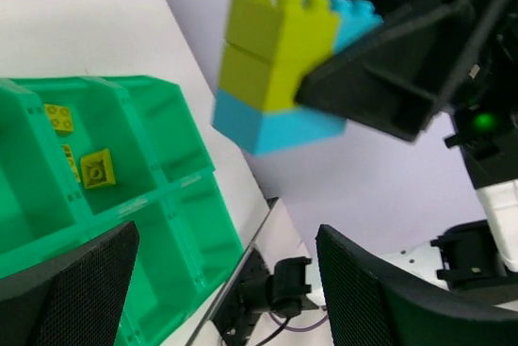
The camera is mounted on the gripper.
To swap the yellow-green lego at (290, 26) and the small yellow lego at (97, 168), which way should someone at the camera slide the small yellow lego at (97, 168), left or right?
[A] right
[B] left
A
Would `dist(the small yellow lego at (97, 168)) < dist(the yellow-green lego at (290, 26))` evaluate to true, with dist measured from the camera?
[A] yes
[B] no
B
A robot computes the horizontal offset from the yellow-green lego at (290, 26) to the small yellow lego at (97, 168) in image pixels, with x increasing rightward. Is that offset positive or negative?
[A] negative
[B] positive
A
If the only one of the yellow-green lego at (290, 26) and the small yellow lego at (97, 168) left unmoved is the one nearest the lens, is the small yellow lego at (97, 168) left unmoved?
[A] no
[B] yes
A
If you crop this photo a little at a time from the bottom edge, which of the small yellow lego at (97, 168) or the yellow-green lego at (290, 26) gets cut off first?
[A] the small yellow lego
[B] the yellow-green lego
A
